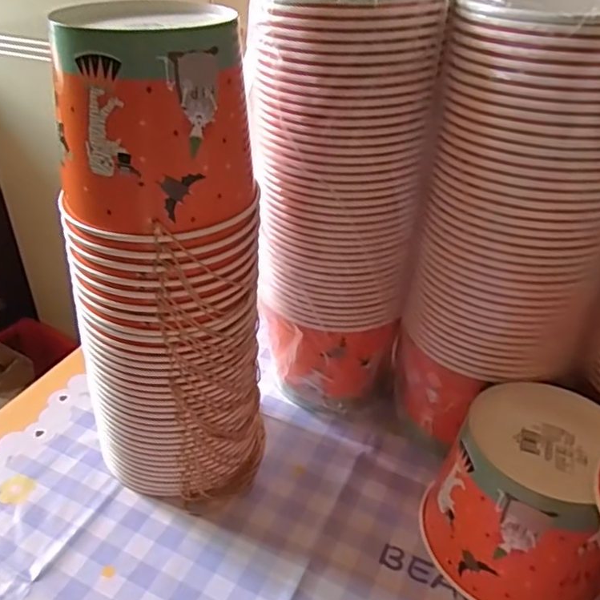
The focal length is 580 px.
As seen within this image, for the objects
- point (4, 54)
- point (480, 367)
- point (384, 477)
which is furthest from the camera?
point (4, 54)

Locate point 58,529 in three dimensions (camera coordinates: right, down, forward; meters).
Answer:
(-0.227, 0.217, 0.527)

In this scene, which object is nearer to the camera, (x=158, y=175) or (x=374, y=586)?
(x=158, y=175)

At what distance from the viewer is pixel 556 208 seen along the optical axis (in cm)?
44.1

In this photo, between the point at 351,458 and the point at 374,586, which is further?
the point at 351,458

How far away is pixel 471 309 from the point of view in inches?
20.21

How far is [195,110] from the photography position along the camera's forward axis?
1.286ft

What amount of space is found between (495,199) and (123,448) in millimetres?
390

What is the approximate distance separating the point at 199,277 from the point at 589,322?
1.106ft

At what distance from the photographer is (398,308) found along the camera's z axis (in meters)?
0.599

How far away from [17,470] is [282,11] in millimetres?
506

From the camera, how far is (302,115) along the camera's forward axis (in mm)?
483

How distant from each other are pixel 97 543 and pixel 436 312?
0.378 m

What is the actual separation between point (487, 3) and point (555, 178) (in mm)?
129

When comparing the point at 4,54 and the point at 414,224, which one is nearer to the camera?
the point at 414,224

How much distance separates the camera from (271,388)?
0.715 metres

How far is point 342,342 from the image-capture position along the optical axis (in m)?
0.607

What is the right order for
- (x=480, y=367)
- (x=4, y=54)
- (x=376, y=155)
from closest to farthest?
(x=376, y=155) → (x=480, y=367) → (x=4, y=54)

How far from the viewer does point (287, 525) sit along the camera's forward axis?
1.815ft

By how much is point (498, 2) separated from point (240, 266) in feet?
0.856

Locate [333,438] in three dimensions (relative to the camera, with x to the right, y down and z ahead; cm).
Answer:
(3.7, 15.5, 64.7)

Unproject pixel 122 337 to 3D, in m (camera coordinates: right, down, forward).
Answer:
(-0.146, 0.031, 0.470)

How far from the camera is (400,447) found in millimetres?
640
